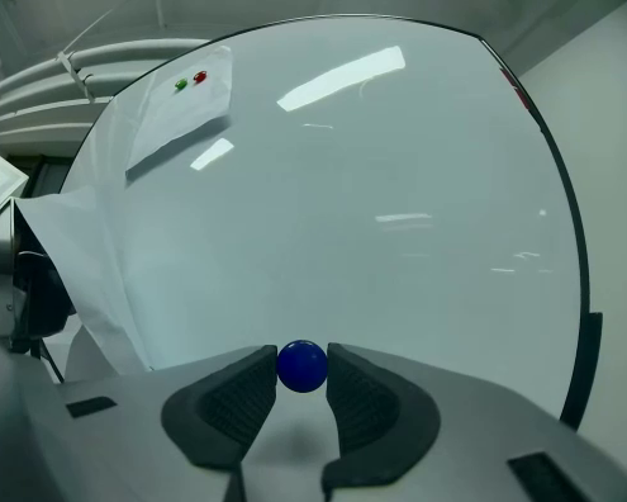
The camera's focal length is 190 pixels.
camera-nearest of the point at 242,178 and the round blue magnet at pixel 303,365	The round blue magnet at pixel 303,365
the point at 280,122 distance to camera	19.1 centimetres
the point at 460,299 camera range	12.7 centimetres
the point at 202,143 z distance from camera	20.4 centimetres
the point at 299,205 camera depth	16.2 centimetres
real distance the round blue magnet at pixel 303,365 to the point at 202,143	26.6 centimetres
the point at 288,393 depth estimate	12.7 centimetres
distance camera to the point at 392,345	12.7 centimetres
